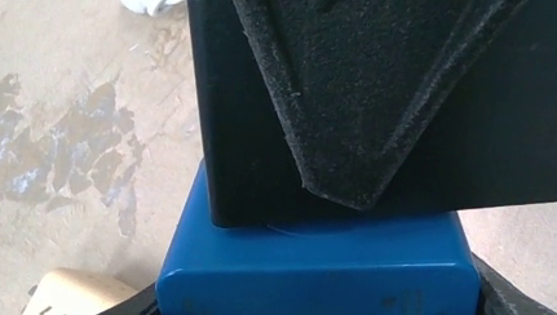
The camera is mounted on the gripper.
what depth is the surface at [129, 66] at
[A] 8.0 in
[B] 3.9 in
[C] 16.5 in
C
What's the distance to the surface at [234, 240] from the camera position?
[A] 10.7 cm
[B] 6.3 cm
A
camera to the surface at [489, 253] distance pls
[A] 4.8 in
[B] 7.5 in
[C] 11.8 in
C
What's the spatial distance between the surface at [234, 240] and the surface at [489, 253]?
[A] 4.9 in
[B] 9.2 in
B
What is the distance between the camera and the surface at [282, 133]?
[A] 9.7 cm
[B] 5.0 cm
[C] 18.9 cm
A
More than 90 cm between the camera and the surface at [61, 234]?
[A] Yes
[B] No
B
